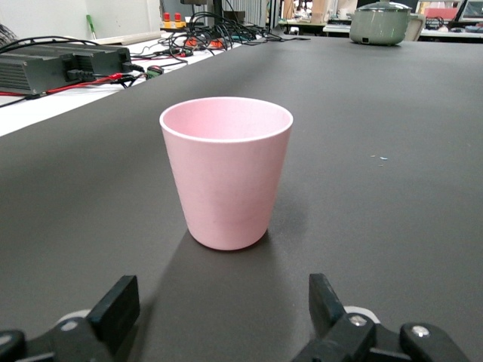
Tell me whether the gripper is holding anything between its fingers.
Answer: No, the gripper's fingers are open and empty.
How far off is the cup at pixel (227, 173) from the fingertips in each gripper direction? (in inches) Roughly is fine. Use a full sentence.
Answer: Relative to the jaws and in their own frame, the cup at pixel (227, 173) is 0 inches to the right, 3 inches up and 0 inches back.
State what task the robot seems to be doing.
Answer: Reaching to grasp a cup
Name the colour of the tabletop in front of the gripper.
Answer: Dark grey
